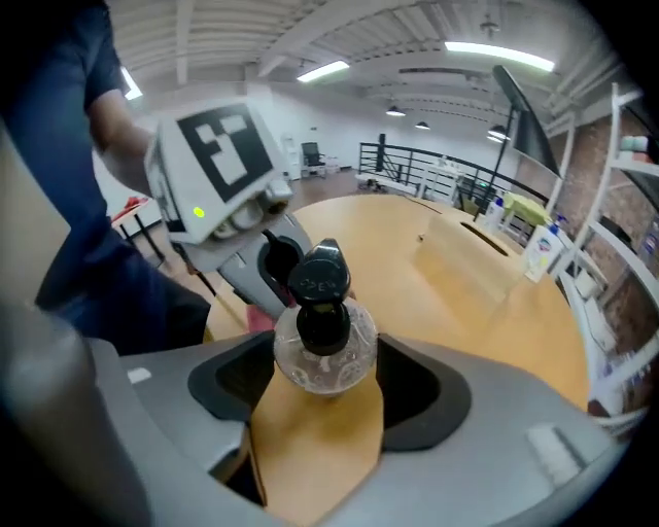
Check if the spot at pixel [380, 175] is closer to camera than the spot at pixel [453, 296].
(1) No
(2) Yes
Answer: (1)
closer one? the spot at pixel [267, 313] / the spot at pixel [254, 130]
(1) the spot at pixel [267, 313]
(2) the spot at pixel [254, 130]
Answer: (2)
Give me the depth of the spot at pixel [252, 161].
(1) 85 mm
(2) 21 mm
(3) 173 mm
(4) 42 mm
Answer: (1)
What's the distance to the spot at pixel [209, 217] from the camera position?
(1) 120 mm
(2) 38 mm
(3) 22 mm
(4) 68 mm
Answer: (4)
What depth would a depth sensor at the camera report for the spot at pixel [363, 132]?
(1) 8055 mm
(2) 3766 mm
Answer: (2)
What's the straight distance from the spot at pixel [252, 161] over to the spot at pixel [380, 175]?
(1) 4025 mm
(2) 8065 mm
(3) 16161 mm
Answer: (1)
